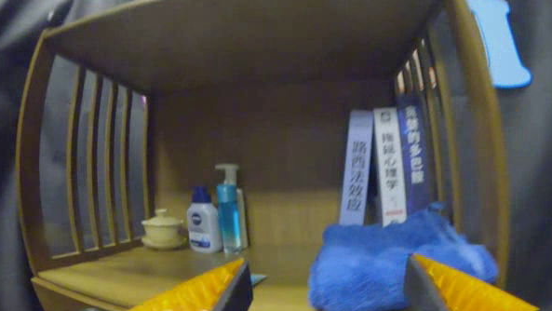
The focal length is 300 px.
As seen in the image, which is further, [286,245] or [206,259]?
[286,245]

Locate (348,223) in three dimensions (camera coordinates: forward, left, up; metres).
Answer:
(0.415, -0.101, -0.113)

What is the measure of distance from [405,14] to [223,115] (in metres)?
0.433

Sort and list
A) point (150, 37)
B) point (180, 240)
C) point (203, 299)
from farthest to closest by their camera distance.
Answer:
point (180, 240) > point (150, 37) > point (203, 299)

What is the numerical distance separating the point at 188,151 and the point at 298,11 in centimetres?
42.0

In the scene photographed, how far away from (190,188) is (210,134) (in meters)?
0.139

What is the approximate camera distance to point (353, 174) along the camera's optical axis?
42.3 centimetres

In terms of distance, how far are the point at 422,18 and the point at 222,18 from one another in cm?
26.6

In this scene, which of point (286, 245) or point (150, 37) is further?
point (286, 245)

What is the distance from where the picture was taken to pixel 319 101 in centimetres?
62.0

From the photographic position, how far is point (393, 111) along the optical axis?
420mm

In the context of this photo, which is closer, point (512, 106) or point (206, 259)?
point (206, 259)

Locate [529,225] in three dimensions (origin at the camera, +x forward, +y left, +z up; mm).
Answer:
(524, -593, -206)

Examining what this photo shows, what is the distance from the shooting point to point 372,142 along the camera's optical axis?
0.430m

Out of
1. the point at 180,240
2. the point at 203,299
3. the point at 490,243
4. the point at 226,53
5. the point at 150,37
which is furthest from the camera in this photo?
the point at 180,240

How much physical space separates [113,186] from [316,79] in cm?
47.1

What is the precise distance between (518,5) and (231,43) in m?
0.832

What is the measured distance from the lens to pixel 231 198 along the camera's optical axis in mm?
542

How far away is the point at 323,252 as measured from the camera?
11.85 inches

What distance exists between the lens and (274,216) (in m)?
0.611

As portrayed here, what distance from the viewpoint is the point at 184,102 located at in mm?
660

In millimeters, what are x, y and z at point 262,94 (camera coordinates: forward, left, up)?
(638, 32, 148)

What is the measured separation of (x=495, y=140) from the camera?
0.215 m
